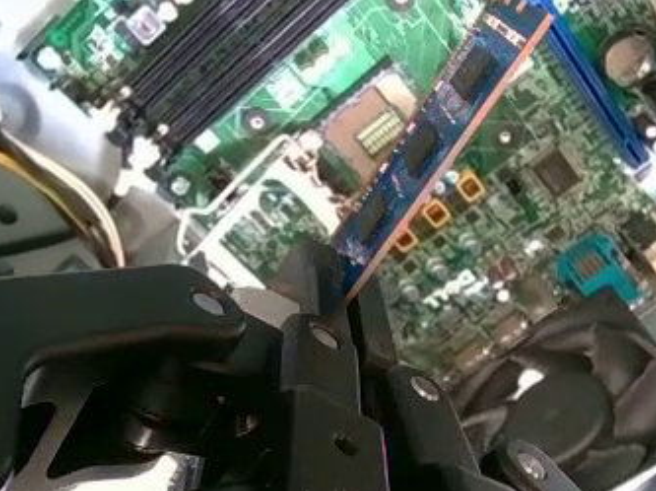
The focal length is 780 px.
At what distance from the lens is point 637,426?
266 millimetres

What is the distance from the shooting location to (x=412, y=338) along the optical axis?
0.385m

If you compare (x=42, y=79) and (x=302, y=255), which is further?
(x=42, y=79)

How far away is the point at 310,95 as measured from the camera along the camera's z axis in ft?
1.070

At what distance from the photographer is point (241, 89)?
1.038 ft

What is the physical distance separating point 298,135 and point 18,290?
0.244m

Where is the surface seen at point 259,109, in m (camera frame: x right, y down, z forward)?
(-0.029, -0.056, 0.327)

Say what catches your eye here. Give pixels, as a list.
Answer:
- ram [434,140]

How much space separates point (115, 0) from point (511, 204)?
188mm

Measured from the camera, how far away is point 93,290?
9.8 cm

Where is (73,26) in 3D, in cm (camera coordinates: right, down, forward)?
(-9.9, -8.4, 30.5)

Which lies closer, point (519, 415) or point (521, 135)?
point (519, 415)

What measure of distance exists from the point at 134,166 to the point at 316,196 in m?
0.078

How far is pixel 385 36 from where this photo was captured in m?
0.318

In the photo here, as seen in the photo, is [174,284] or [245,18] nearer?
[174,284]

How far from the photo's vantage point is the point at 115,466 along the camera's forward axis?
0.343 feet

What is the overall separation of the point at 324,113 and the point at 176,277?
0.228 meters

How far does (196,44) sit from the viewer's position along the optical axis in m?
0.307
